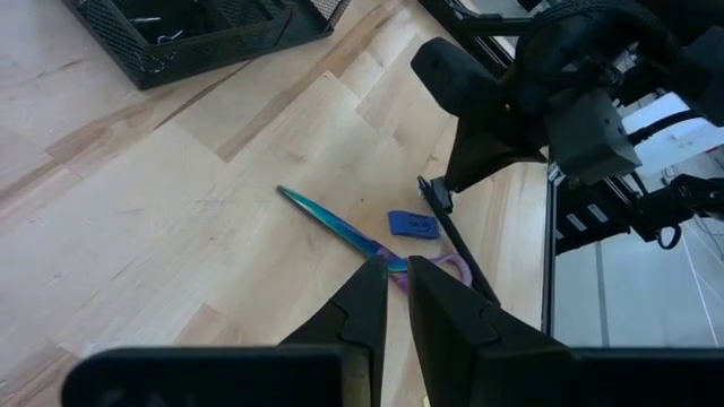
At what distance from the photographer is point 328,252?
0.257 metres

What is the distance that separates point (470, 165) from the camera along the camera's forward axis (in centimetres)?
30.2

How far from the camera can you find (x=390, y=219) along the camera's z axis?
0.997 ft

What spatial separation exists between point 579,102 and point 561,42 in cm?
4.1

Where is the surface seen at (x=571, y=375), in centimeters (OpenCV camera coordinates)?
(2.2, 1.8, 3.9)

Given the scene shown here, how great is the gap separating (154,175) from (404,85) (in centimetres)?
28.5

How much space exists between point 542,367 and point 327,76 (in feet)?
1.088

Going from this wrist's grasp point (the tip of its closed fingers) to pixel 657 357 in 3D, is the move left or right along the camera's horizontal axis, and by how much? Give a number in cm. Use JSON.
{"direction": "right", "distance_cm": 1.9}

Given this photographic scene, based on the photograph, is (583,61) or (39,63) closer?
(39,63)

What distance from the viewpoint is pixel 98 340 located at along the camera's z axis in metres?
0.164

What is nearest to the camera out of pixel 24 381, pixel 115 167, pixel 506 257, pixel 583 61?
pixel 24 381

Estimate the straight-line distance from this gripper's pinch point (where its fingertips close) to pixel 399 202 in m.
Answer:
0.214

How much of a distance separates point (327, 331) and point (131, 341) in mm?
156

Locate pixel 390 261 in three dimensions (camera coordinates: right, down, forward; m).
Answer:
(0.020, 0.042, 0.283)

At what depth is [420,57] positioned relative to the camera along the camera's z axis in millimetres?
245

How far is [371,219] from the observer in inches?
11.55

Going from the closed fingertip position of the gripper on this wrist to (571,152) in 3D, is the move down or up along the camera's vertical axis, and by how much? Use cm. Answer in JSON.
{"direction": "up", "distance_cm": 5.3}

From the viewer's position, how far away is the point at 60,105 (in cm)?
19.7

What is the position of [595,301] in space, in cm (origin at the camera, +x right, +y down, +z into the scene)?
(139.7, 57.3, 220.0)

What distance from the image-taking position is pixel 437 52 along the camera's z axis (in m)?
0.236

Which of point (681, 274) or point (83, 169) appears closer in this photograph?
point (83, 169)

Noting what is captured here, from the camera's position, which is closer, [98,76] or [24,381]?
[24,381]

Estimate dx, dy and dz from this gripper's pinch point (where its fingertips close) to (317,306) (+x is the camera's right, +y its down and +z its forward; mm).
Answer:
(-41, 45, 124)

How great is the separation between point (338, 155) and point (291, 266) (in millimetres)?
109

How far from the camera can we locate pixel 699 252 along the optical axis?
3971mm

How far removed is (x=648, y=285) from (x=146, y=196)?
3.517m

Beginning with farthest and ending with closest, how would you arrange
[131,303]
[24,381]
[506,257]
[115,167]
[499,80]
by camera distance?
[506,257], [499,80], [115,167], [131,303], [24,381]
